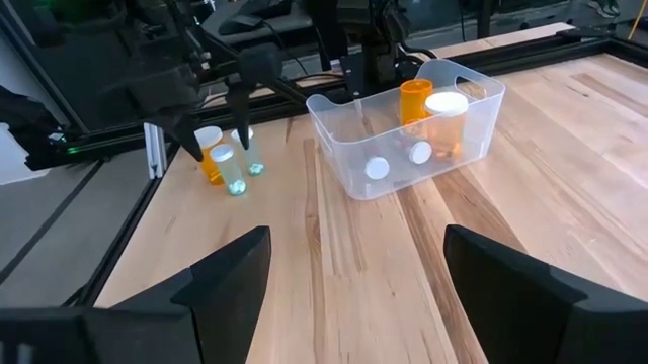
Along the approach axis only, how far from the fingertips to the white round cap at (377, 167) (cm)?

22

Tell me the sideways distance I'd have to cover to line up with the white round cap at (377, 167). I need it in cm. Count right as positive.

+4

